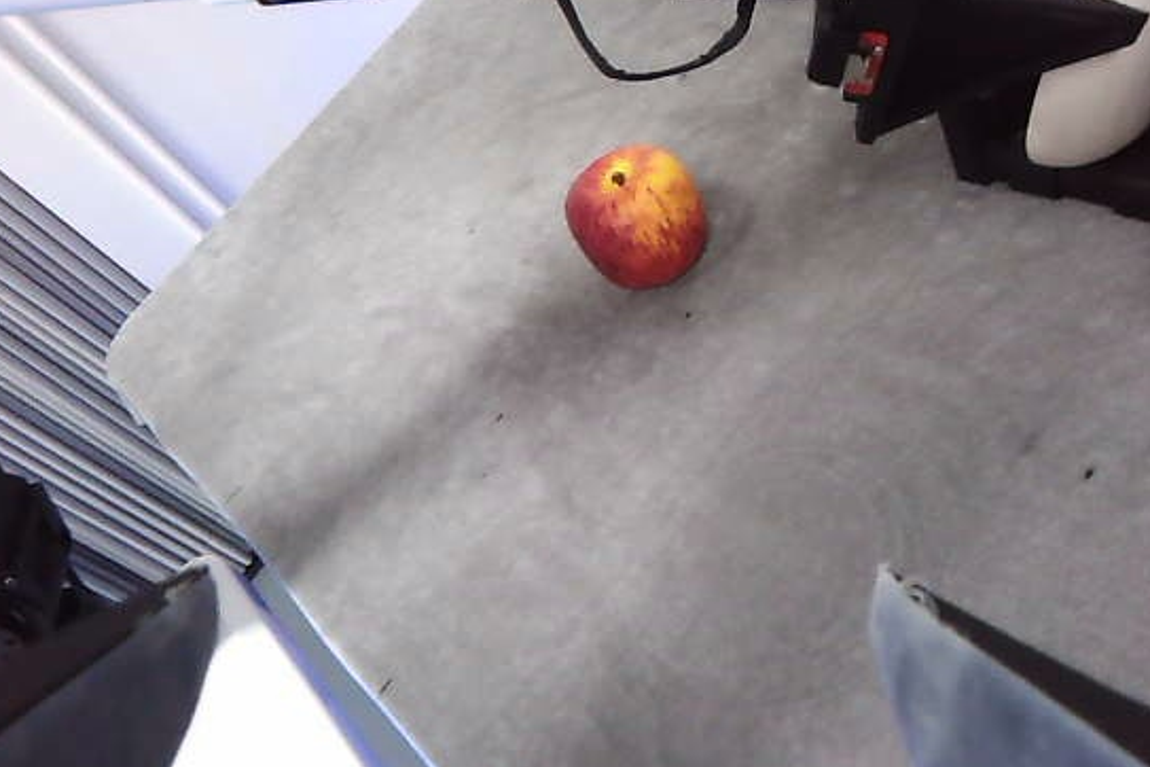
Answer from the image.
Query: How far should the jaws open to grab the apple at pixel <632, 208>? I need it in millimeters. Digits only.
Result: 67
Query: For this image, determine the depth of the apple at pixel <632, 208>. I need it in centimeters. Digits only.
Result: 49.0
